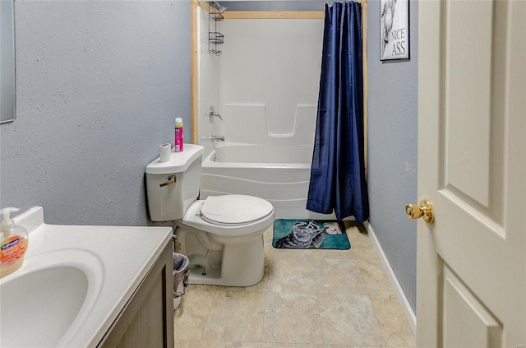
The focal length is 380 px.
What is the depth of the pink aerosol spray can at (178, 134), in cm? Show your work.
Edge pixels: (179, 116), (179, 152)
True span ≈ 20.2 cm
Span in pixels = 152 - 116 = 36 px
Distance from the camera = focal length * true span / span in pixels = 380 * 20.2 / 36 = 213.2 cm
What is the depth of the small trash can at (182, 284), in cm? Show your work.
Edge pixels: (175, 252), (176, 309)
True span ≈ 28.4 cm
Span in pixels = sqrt((176 - 175)^2 + (309 - 252)^2) = 57 px
Distance from the camera = focal length * true span / span in pixels = 380 * 28.4 / 57 = 189.3 cm
